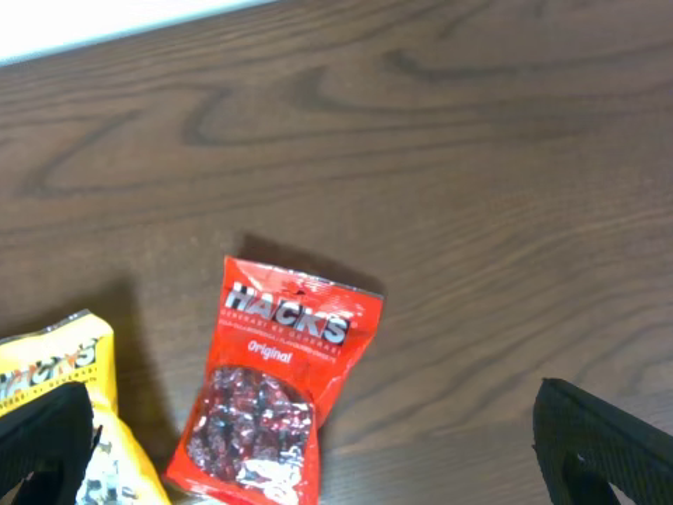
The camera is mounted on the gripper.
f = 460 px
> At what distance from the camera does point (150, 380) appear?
From where the picture was taken, point (150, 380) is about 331 mm away.
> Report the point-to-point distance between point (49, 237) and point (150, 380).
Measured point to point, point (49, 237) and point (150, 380) are 138 mm apart.
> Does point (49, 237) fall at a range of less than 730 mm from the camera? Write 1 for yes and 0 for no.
1
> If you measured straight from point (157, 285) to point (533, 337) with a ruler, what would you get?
Measured in 3D, the distance from point (157, 285) to point (533, 337) is 280 mm.
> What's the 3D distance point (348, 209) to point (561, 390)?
The real-world distance between point (348, 209) and point (561, 390) is approximately 264 mm.
